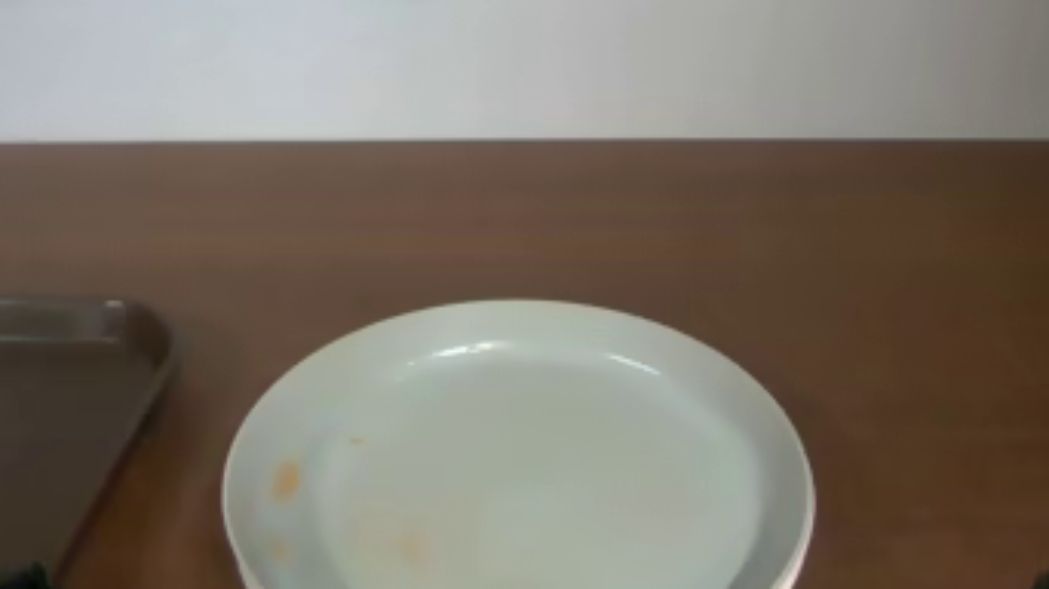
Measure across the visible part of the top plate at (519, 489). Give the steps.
Actual span ≈ 18.6 cm
Opposite edges: (225, 500), (811, 500)
Span in the image = 811 − 225 = 586 px
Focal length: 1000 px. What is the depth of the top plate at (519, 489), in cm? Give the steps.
Depth = focal length × actual span / span in the image = 1000 × 18.6 / 586 = 31.7 cm
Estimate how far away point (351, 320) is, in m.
0.449
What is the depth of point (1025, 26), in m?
0.580
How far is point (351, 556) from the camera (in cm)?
31.7
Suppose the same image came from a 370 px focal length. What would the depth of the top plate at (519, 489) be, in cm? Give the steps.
Depth = focal length × actual span / span in the image = 370 × 18.6 / 586 = 11.7 cm
